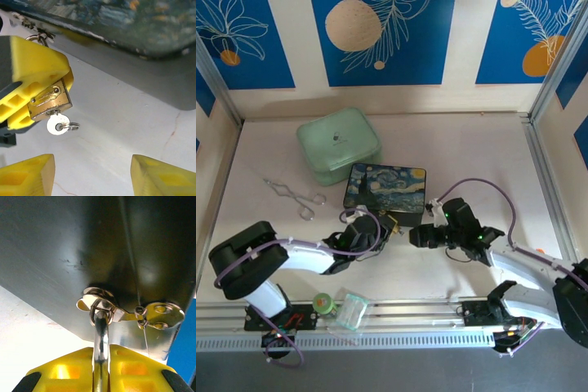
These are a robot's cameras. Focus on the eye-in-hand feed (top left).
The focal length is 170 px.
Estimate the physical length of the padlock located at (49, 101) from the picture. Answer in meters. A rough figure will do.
about 0.03 meters
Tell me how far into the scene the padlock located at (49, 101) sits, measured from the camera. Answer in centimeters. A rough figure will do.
about 11 centimeters
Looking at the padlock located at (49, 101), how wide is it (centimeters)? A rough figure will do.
about 2 centimeters
